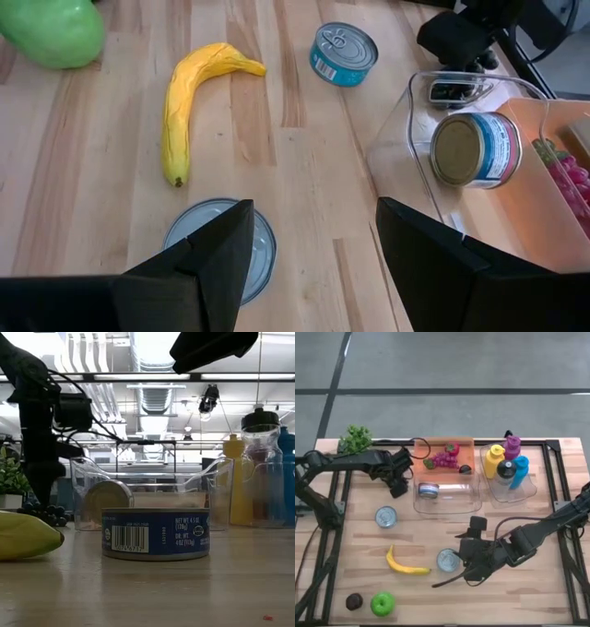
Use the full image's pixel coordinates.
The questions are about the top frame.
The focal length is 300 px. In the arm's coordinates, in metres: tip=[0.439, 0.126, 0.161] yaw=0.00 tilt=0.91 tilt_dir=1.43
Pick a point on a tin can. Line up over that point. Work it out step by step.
Tin can: pixel (265, 252)
Where the gripper would land: (269, 287)
Offset right in the image ≈ -0.008 m
Offset up in the image ≈ 0.021 m
Image right, in the arm's axes = (cos(yaw), sin(yaw)) = (cos(0.00), sin(0.00)) = (1.000, 0.000)
Image up, in the arm's axes = (-sin(yaw), cos(yaw)) = (0.000, 1.000)
Move = offset right · image right + offset up · image up = -0.008 · (1.000, 0.000) + 0.021 · (0.000, 1.000) = (-0.008, 0.021) m
New position = tip + move = (0.439, 0.126) + (-0.008, 0.021) = (0.431, 0.147) m
Length of the move = √((-0.008)² + 0.021²) = 0.022 m
Lined up to begin with (within 0.02 m)? 0.022 ≥ 0.02, so no
